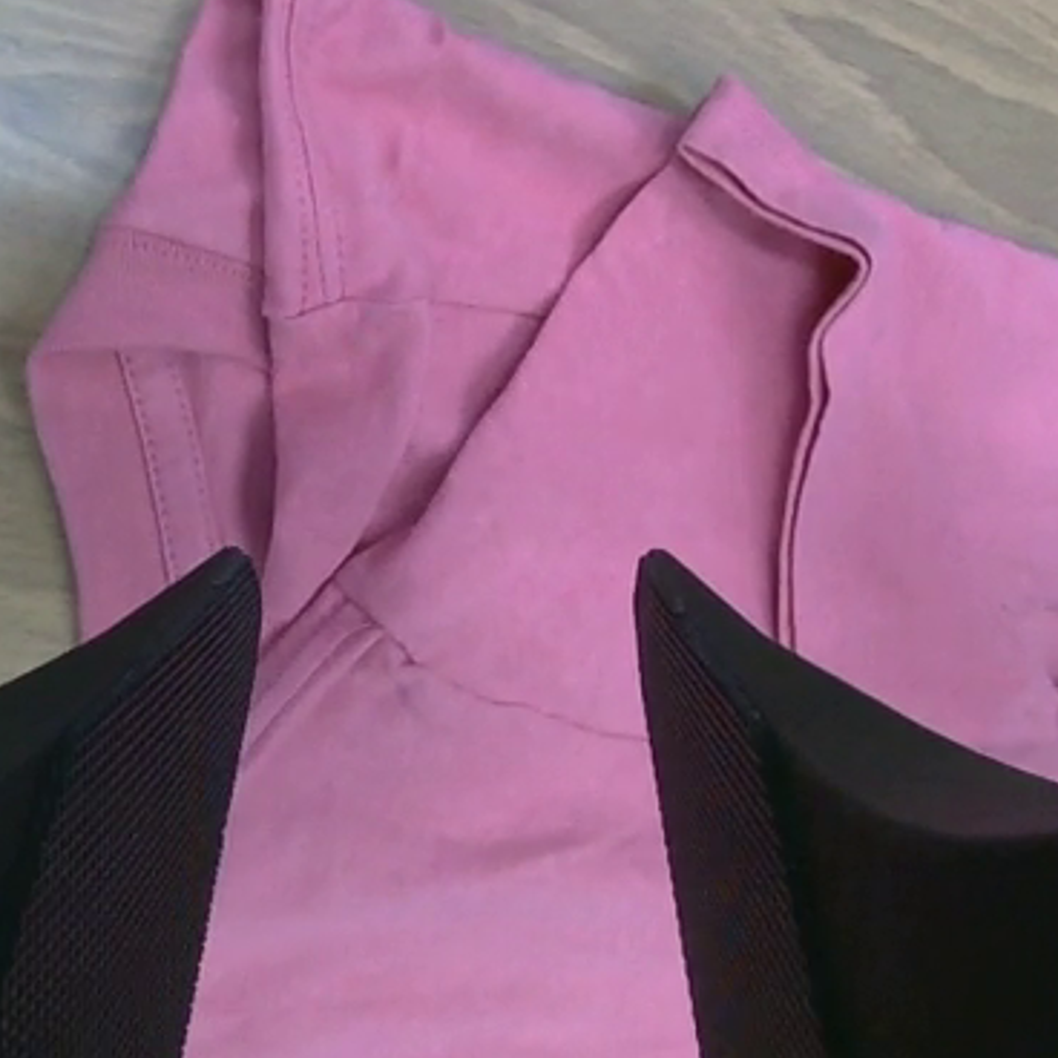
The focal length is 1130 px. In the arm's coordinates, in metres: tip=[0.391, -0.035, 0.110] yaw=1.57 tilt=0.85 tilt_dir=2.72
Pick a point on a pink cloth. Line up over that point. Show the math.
Pink cloth: pixel (438, 326)
Going straight down, the gripper lands at: (283, 487)
Error right in the picture ≈ 0.035 m
Error up in the picture ≈ 0.031 m
Picture right, in the arm's axes = (cos(yaw), sin(yaw)) = (cos(1.57), sin(1.57)) = (0.001, 1.000)
Picture up, in the arm's axes = (-sin(yaw), cos(yaw)) = (-1.000, 0.001)
Move = error right · picture right + error up · picture up = 0.035 · (0.001, 1.000) + 0.031 · (-1.000, 0.001) = (-0.031, 0.035) m
New position = tip + move = (0.391, -0.035) + (-0.031, 0.035) = (0.360, 0.000) m
Distance to move = √((-0.031)² + 0.035²) = 0.047 m
Lined up before the move (within 0.02 m)? 0.047 ≥ 0.02, so no
